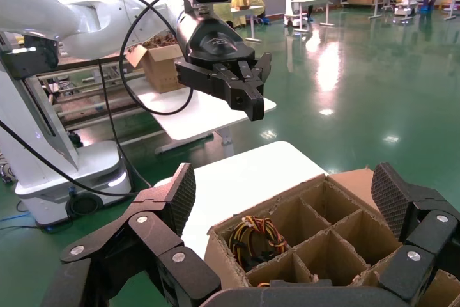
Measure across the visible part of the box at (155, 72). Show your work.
Actual size ~ 27.5 cm
Edge pixels: (153, 48), (157, 91)
Apparent size = sqrt((157 - 153)**2 + (91 - 48)**2) = 43 px
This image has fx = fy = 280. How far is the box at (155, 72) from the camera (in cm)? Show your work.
Depth = focal length * actual size / apparent size = 280 * 27.5 / 43 = 179.1 cm
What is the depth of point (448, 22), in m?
6.465
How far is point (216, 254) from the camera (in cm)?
44.2
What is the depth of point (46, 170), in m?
1.670
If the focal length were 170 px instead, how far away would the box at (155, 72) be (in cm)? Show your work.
Depth = focal length * actual size / apparent size = 170 * 27.5 / 43 = 108.7 cm
